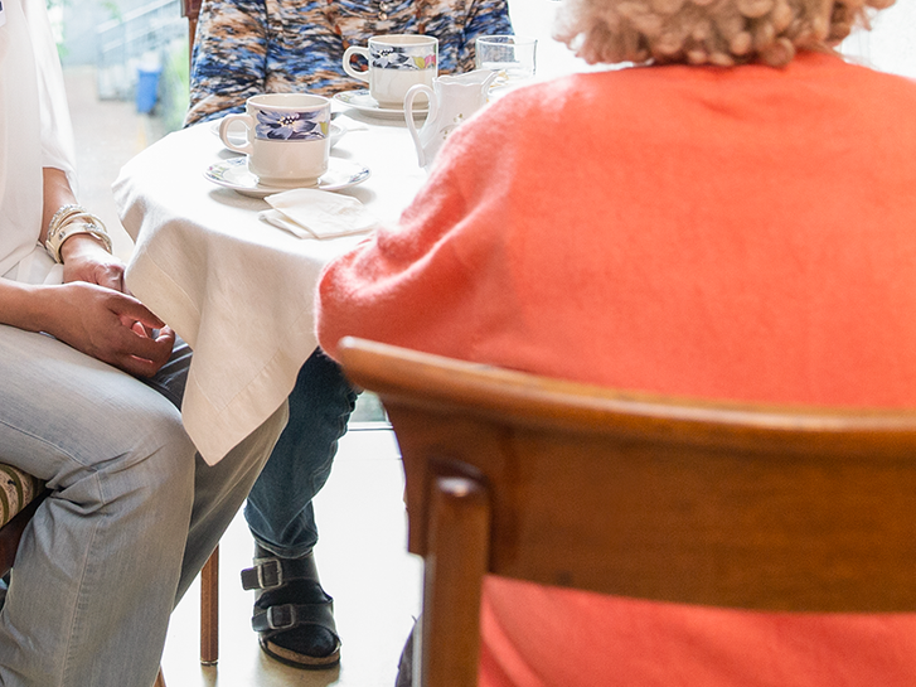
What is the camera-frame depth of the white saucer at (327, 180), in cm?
185.1
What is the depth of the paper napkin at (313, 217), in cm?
169.6
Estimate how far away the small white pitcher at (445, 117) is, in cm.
183.7
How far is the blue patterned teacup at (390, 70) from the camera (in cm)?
223.6
